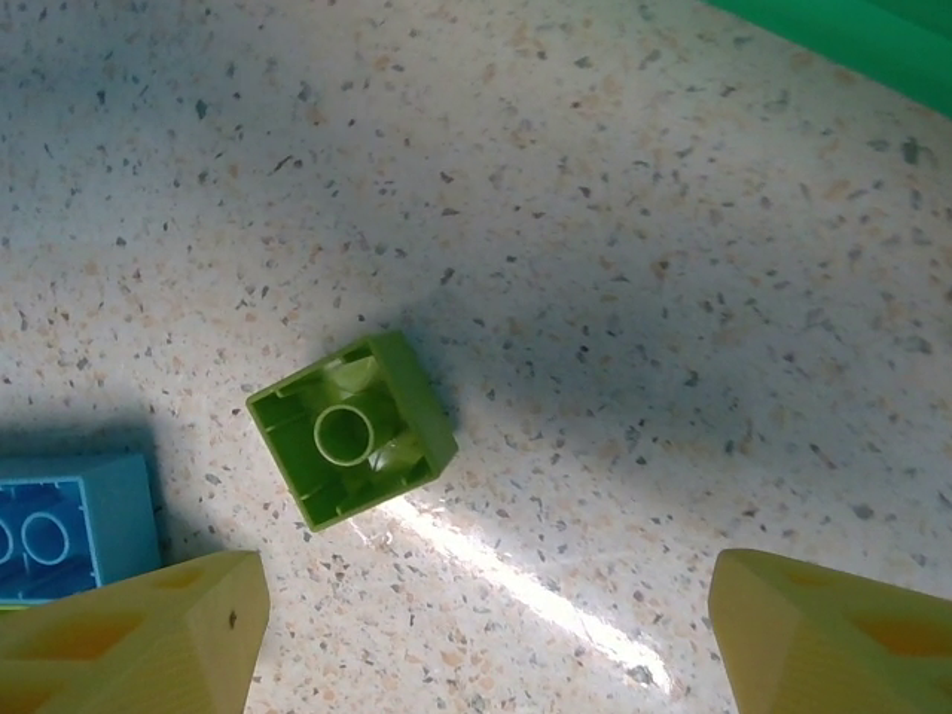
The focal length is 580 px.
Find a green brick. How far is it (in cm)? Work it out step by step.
Pixel: (354, 427)
Edges: (279, 469), (431, 391)
Span in the image = √((431 - 279)² + (469 - 391)²) = 171 px
Physical span ≈ 3.7 cm
Distance = focal length · physical span / span in the image = 580 · 3.7 / 171 = 12.5 cm
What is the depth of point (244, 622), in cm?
8.6
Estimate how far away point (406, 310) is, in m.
0.137
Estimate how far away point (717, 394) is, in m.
0.126
